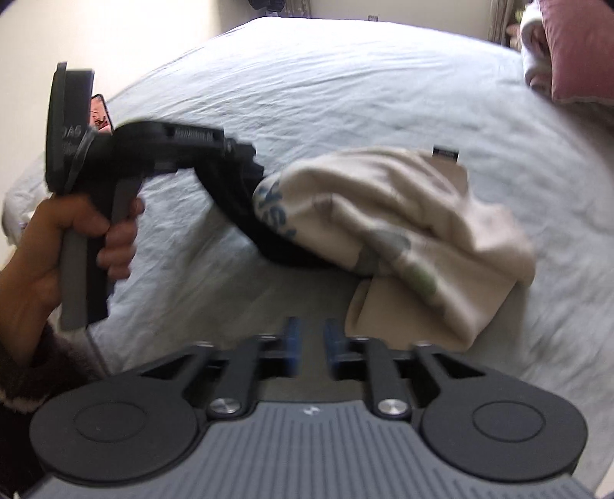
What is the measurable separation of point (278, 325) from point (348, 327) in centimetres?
6.4

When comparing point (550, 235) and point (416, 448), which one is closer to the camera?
point (416, 448)

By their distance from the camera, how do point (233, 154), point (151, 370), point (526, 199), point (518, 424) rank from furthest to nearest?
1. point (526, 199)
2. point (233, 154)
3. point (151, 370)
4. point (518, 424)

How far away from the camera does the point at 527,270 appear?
21.4cm

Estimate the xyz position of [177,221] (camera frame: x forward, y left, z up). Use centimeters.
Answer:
(34.9, 17.5, 4.4)

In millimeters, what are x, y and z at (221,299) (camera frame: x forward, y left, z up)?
(276, 89, -46)

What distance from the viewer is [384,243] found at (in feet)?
0.72

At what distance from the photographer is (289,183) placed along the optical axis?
240 mm

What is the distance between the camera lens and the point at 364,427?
0.05 m

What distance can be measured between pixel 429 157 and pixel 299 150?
199 mm

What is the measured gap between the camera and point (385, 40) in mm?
792

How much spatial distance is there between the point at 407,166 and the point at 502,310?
0.17m

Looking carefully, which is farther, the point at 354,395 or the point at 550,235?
the point at 550,235

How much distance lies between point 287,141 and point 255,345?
39.4cm

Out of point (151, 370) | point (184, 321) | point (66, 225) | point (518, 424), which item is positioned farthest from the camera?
point (184, 321)

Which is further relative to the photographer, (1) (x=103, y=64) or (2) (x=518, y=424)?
(1) (x=103, y=64)

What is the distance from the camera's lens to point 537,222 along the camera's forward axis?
0.928 ft

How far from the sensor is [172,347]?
24.9 centimetres

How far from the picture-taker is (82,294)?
150 mm

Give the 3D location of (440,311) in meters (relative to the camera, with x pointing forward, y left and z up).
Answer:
(0.187, -0.094, -0.041)

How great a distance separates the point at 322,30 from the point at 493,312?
4.097 feet

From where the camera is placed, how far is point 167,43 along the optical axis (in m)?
1.42

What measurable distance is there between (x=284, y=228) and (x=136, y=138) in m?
0.14
